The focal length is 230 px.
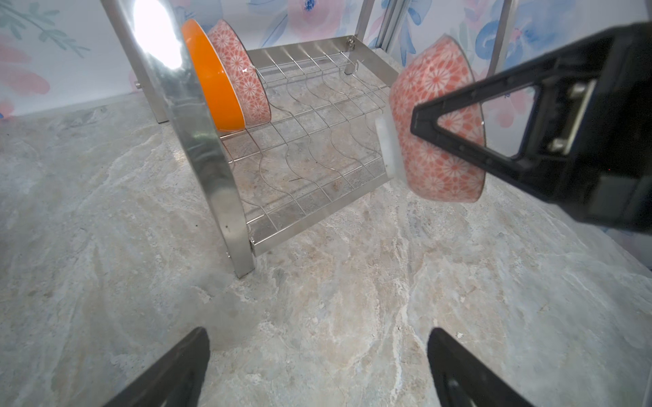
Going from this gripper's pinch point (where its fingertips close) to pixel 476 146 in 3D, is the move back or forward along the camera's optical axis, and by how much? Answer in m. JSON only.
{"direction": "forward", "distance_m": 0.031}

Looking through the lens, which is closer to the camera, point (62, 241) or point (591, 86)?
point (591, 86)

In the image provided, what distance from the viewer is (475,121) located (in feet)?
0.42

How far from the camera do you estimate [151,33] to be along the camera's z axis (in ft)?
0.33

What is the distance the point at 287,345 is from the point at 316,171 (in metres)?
0.22

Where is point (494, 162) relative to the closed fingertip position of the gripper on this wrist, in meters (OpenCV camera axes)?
(0.094, -0.074, 0.029)

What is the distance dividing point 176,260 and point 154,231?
0.04 metres

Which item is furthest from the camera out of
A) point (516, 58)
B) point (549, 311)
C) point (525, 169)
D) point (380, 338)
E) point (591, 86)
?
point (516, 58)

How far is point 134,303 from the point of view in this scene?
0.744 ft

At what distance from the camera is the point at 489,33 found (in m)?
0.47

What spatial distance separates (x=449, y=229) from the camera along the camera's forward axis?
0.35 m

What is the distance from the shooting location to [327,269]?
11.07 inches

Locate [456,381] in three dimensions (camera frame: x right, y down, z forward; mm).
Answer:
(45, 53, 75)

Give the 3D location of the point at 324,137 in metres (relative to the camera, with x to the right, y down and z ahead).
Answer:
(0.006, -0.114, 0.397)

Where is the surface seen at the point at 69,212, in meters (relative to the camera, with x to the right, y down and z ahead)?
(-0.285, 0.004, 0.258)

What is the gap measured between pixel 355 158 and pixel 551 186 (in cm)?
29.2

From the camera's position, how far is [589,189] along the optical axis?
9.2 centimetres

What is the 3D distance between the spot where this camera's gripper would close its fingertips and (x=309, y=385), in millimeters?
167

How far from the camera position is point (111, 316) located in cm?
21.8

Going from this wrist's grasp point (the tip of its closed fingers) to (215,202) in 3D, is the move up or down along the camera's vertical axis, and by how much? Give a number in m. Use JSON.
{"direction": "up", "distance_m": 0.054}

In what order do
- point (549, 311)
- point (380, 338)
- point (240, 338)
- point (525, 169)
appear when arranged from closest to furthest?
point (525, 169)
point (240, 338)
point (380, 338)
point (549, 311)

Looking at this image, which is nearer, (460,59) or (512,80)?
(512,80)

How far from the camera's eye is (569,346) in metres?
0.29

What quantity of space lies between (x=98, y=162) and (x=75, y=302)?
168mm

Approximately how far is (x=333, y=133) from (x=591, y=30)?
1.465 ft

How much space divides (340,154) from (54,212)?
0.36m

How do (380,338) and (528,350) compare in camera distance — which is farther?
(528,350)
